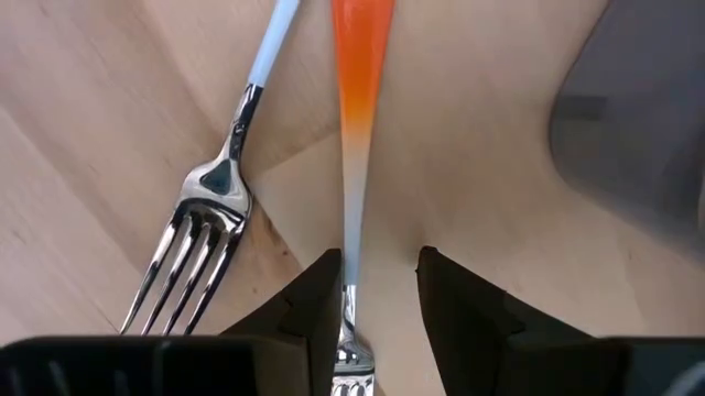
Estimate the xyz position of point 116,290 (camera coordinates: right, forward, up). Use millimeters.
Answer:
(-73, 110, -28)

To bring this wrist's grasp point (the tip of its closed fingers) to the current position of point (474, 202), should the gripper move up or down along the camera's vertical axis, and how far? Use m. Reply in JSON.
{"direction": "up", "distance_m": 0.018}

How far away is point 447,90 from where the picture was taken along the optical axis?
0.093 metres

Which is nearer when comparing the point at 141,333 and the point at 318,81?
the point at 318,81

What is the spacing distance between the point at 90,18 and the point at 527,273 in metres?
0.138

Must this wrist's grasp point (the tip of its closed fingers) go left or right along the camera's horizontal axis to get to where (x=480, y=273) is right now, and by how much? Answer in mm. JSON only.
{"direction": "right", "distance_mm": 29}

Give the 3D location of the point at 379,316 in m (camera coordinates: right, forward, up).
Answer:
(0.009, 0.113, -0.037)

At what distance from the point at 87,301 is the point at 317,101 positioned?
96 mm

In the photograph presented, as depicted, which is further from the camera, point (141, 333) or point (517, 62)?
point (141, 333)

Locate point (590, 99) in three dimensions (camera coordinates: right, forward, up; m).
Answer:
(0.063, 0.093, 0.026)

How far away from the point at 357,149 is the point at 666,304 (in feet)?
0.362

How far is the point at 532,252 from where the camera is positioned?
0.350 ft

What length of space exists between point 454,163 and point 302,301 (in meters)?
0.056

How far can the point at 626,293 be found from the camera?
4.37 inches

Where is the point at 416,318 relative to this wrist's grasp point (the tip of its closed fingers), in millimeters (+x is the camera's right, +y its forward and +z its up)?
(11, 5, -19)

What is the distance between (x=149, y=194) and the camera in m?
0.101

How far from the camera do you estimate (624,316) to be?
0.373ft

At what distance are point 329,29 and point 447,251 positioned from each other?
0.070 metres

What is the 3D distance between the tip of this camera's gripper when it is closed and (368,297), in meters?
0.013

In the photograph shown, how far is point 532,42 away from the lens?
0.293ft

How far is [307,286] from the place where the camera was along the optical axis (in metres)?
0.077

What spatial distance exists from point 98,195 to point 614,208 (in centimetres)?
14.8

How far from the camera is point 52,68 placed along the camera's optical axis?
9.1 centimetres

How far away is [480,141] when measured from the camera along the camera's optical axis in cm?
9.7
